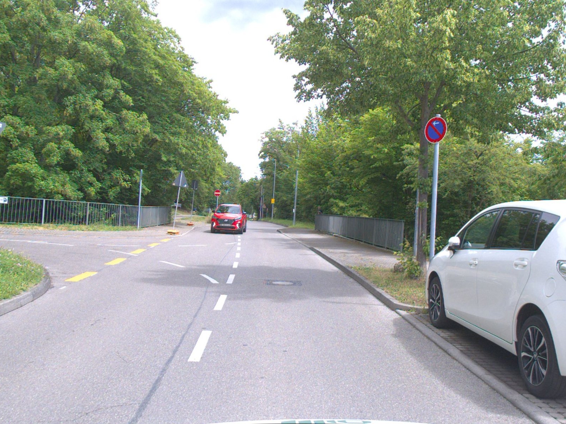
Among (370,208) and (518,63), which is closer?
(518,63)

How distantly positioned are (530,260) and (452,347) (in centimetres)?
172

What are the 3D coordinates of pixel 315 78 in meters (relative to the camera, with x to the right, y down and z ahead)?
(0.66, -2.55, 11.37)

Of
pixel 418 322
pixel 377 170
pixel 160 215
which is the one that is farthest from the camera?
pixel 160 215

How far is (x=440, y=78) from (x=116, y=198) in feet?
78.9

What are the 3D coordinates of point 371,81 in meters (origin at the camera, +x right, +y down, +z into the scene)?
(1.75, -2.44, 11.18)

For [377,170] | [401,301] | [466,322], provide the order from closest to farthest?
[466,322]
[401,301]
[377,170]

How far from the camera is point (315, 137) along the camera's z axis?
40446 mm

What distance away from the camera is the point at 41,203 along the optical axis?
2756cm

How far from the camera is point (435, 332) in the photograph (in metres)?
7.13

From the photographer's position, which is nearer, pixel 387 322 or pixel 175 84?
pixel 387 322

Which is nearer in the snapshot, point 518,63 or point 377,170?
point 518,63

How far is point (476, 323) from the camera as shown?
633 centimetres

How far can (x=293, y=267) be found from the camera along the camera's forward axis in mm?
14961

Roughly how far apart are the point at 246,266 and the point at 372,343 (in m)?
8.40

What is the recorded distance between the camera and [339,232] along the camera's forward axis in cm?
3212

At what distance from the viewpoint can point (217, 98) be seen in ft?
115

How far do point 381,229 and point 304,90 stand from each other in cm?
1108

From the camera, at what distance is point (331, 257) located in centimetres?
1716

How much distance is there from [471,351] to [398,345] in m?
0.80

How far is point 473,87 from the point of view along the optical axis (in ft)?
32.8

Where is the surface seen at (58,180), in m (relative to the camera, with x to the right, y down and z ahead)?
(-9.93, -1.34, 25.51)

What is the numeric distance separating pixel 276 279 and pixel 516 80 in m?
6.18
